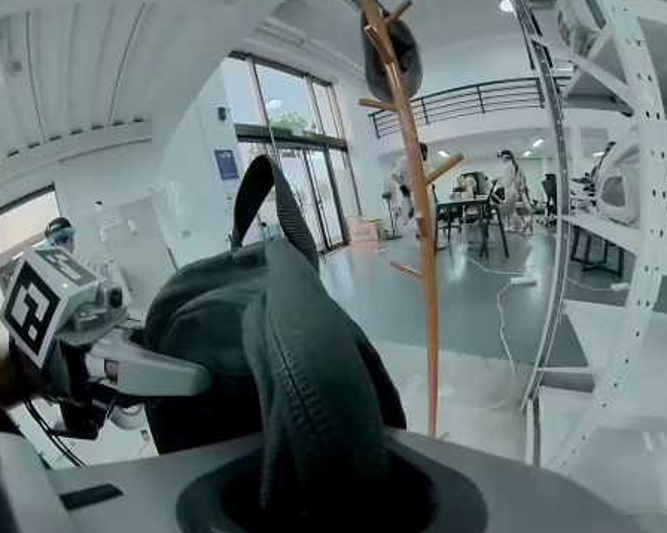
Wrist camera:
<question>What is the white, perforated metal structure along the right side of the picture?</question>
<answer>A shelving unit</answer>
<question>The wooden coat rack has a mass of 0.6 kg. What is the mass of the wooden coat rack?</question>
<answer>0.6 kg</answer>
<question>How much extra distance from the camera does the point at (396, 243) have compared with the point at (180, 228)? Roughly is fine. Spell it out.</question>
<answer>Two hundred forty centimetres</answer>
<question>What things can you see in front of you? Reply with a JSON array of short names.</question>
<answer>["black bag", "wooden coat rack", "hat", "white metal shelf", "table", "chairs", "people", "cardboard box", "power strip", "glass doors", "balcony railing", "cube with black and white marker"]</answer>
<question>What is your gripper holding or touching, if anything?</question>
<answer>The gripper appears to be holding a black fabric bag with a strap.</answer>
